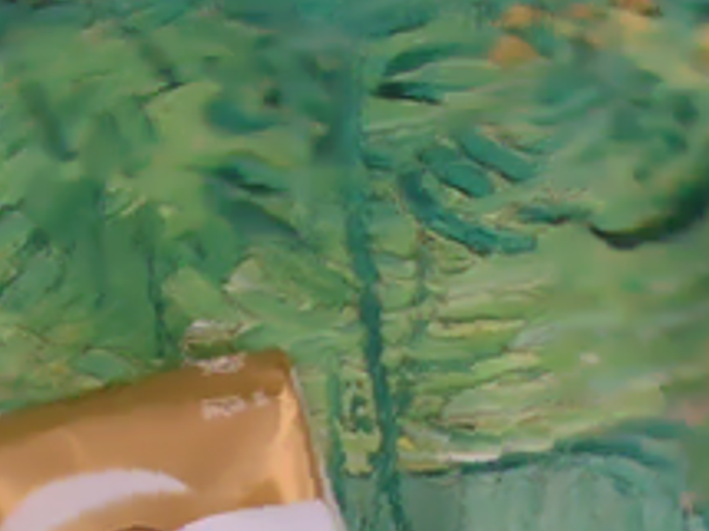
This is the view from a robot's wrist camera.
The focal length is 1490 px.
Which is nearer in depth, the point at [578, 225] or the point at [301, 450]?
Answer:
the point at [301, 450]
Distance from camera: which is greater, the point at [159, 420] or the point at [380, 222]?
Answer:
the point at [380, 222]
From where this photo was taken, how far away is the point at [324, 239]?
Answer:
45.2 centimeters
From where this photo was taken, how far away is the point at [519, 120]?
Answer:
45.9 centimeters
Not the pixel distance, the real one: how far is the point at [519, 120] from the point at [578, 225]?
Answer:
3.7 centimeters
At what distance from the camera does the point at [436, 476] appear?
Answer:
44.9 centimeters
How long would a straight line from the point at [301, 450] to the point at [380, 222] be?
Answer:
9.3 centimeters
